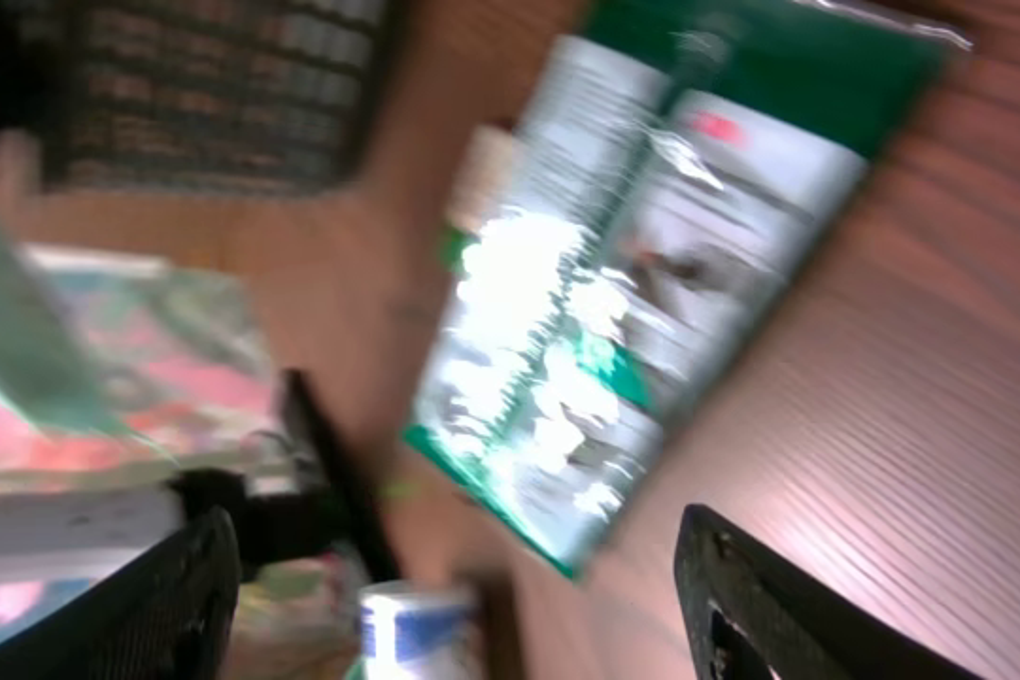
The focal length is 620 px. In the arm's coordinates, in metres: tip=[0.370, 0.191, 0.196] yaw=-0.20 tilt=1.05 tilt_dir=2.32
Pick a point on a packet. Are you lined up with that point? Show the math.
Packet: pixel (718, 112)
Where the gripper would land, going straight down: (935, 472)
Gap right in the image ≈ -0.048 m
Gap up in the image ≈ 0.138 m
Image right, in the arm's axes = (cos(yaw), sin(yaw)) = (cos(-0.20), sin(-0.20)) = (0.980, -0.199)
Image up, in the arm's axes = (-sin(yaw), cos(yaw)) = (0.199, 0.980)
Move = gap right · image right + gap up · image up = -0.048 · (0.980, -0.199) + 0.138 · (0.199, 0.980) = (-0.020, 0.145) m
Goal = tip + move = (0.370, 0.191) + (-0.020, 0.145) = (0.350, 0.336) m
Length of the move = √((-0.020)² + 0.145²) = 0.146 m
Lined up (within 0.02 m)? 0.146 ≥ 0.02, so no
